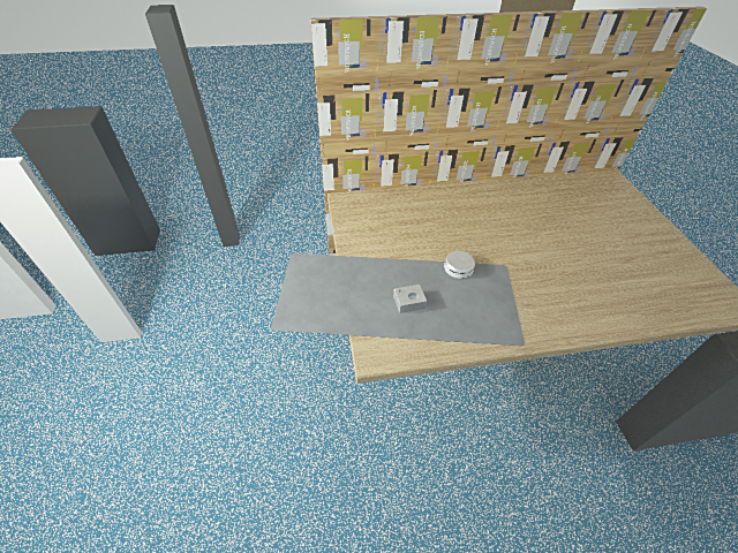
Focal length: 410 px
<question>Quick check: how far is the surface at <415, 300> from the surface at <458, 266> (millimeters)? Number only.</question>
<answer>179</answer>
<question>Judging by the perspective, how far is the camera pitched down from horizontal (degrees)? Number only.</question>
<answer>47</answer>
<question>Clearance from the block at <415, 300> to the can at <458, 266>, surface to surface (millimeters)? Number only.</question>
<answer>113</answer>
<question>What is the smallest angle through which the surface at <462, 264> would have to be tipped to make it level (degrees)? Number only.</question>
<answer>2</answer>
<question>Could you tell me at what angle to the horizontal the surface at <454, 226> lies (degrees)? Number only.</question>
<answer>0</answer>
